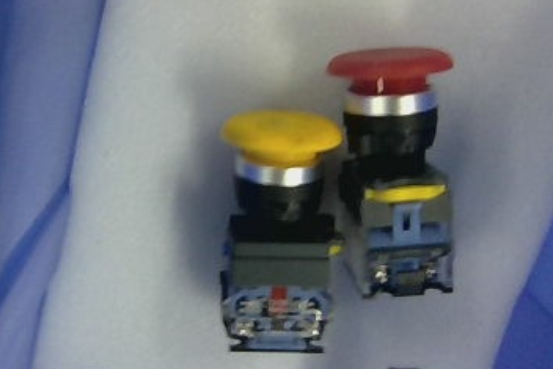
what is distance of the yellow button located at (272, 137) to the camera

23.0 centimetres

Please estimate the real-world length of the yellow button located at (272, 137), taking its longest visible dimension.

3.7 centimetres

